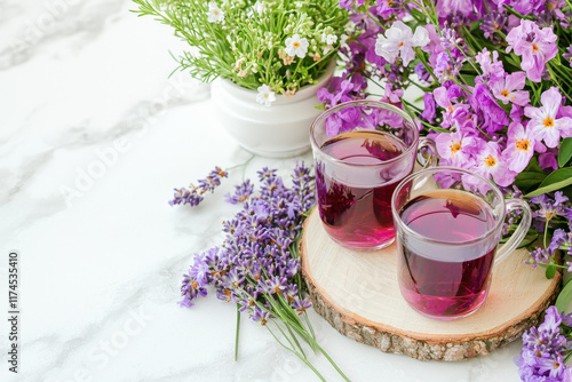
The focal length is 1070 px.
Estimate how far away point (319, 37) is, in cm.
90.8
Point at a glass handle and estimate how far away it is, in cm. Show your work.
Position in the image: (518, 229)
Edges: (495, 264), (525, 201)
Size in the image = sqrt((525 - 495)**2 + (264 - 201)**2) = 70 px
Physical size ~ 5.2 cm
Distance = focal length * physical size / size in the image = 1070 * 5.2 / 70 = 79.5 cm
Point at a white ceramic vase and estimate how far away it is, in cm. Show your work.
Position in the image: (269, 120)
Edges: (216, 114), (314, 119)
Size in the image = sqrt((314 - 216)**2 + (119 - 114)**2) = 98 px
Physical size ~ 8.8 cm
Distance = focal length * physical size / size in the image = 1070 * 8.8 / 98 = 96.1 cm
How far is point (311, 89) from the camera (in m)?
0.95
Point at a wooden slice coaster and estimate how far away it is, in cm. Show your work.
Position in the image: (396, 321)
Edges: (307, 283), (538, 321)
Size in the image = sqrt((538 - 307)**2 + (321 - 283)**2) = 234 px
Physical size ~ 18.2 cm
Distance = focal length * physical size / size in the image = 1070 * 18.2 / 234 = 83.2 cm
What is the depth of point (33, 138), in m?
1.06
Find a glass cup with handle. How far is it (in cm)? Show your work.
Position in the image: (451, 239)
Edges: (438, 318), (462, 169)
Size in the image = sqrt((462 - 438)**2 + (318 - 169)**2) = 151 px
Physical size ~ 11.3 cm
Distance = focal length * physical size / size in the image = 1070 * 11.3 / 151 = 80.1 cm
